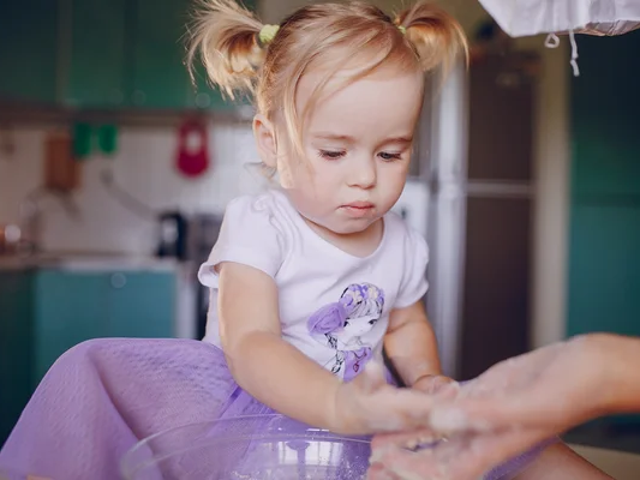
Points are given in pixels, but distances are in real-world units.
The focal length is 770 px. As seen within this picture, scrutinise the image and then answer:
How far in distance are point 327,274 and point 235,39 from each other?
328 millimetres

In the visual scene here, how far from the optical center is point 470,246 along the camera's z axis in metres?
3.49

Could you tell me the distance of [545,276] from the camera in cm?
386

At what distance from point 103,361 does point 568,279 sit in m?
3.35

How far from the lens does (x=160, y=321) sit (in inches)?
122

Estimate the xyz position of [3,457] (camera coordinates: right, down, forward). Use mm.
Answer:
(-291, 200, 711)

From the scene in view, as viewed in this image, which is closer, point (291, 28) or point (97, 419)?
point (97, 419)

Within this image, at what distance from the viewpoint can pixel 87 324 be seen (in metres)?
3.06

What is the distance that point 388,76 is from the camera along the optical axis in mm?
812

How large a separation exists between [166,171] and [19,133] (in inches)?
26.6

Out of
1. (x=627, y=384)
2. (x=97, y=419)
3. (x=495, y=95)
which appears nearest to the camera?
(x=627, y=384)

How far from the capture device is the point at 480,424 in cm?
52

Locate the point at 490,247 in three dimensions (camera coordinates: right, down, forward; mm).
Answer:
(788, 36, 3543)

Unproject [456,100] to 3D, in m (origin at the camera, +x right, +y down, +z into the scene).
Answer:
(0.61, -0.62, 3.41)

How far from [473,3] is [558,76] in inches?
22.3

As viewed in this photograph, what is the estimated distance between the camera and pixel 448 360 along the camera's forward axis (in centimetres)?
351

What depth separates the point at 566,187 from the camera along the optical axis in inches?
150

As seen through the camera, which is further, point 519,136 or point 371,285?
point 519,136

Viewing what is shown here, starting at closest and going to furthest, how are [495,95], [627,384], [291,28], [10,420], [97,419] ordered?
[627,384], [97,419], [291,28], [10,420], [495,95]

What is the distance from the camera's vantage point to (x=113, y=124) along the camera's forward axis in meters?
3.67

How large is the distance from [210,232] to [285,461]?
252cm

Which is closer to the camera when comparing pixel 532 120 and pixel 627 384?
pixel 627 384

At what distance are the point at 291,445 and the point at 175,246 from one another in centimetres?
270
